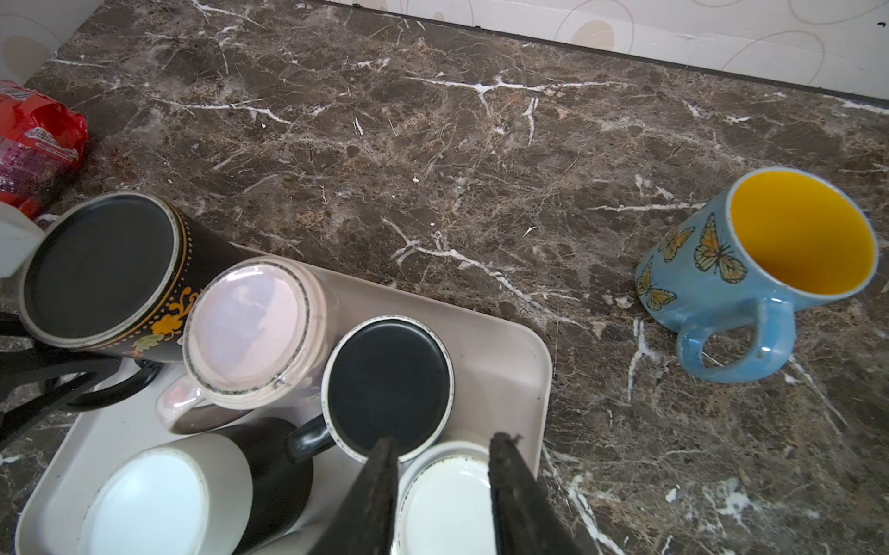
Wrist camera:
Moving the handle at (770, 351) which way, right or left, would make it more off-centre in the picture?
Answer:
right
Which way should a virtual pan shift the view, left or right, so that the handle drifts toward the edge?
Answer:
left
